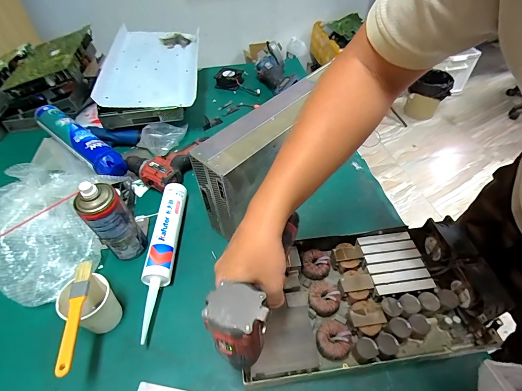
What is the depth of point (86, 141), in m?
0.684
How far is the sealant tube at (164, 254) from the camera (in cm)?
55.2
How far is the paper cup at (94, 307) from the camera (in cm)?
46.2
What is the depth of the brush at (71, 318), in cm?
41.5
